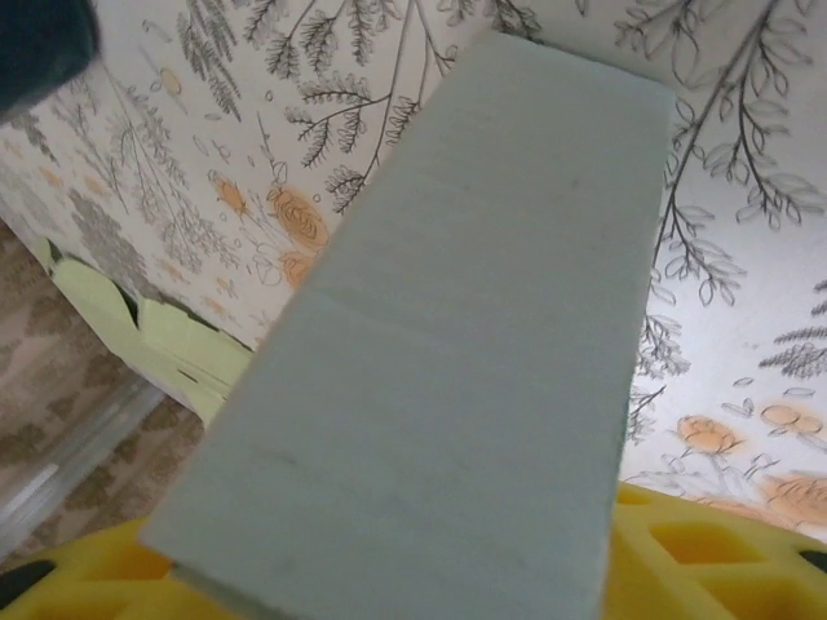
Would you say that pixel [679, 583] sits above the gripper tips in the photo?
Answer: No.
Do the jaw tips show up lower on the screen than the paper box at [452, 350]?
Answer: Yes.
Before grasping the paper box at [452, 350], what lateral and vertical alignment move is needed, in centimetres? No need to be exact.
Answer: Move the gripper 0 cm right and 4 cm up.
